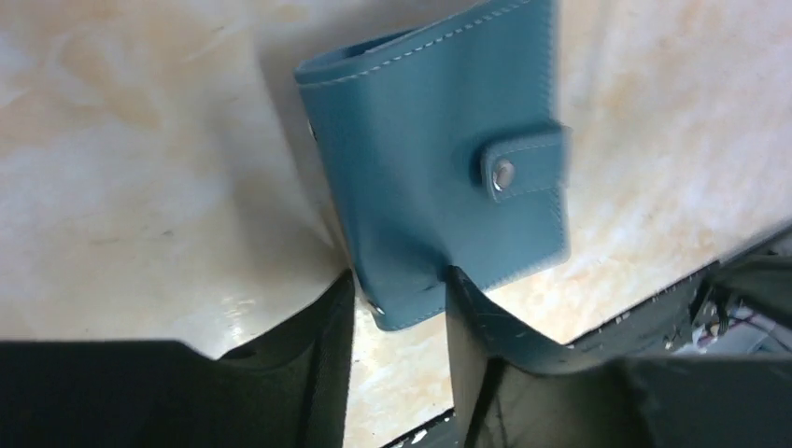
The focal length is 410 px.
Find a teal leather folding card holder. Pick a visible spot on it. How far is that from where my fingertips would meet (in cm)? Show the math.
Where the fingertips would meet: at (402, 276), depth ≈ 14.9 cm
Teal leather folding card holder: at (430, 98), depth ≈ 10.6 cm
Ahead = object depth - fingertip depth = 10.6 - 14.9 = -4.3 cm
Right of the fingertips ≈ 0.7 cm
Down from the fingertips ≈ -5.2 cm
Distance = √(ahead² + right² + down²) = √((-4.3)² + 0.7² + (-5.2)²) = 6.8 cm
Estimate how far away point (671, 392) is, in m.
0.032
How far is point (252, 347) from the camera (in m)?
0.079
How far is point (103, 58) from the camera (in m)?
0.086
